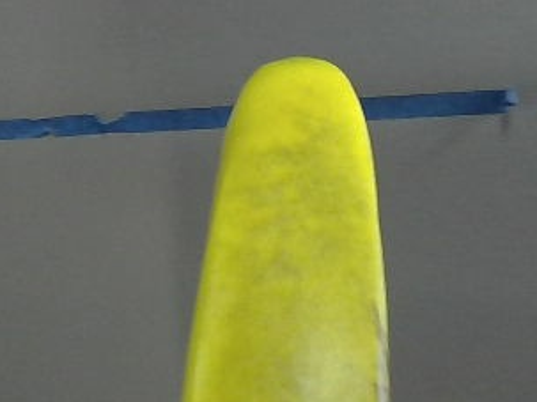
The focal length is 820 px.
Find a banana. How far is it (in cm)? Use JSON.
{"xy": [286, 401], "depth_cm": 12.2}
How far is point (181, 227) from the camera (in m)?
0.37
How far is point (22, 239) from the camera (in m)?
0.39
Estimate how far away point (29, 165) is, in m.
0.40
